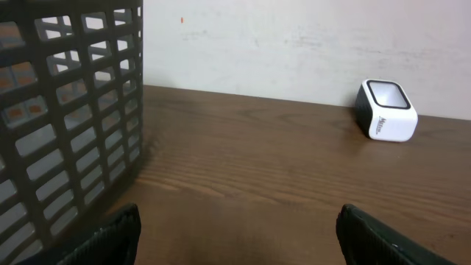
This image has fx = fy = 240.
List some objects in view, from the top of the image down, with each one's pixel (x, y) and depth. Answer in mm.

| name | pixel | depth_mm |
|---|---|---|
| gray plastic basket | [71, 71] | 171 |
| white black cube device | [384, 112] | 442 |

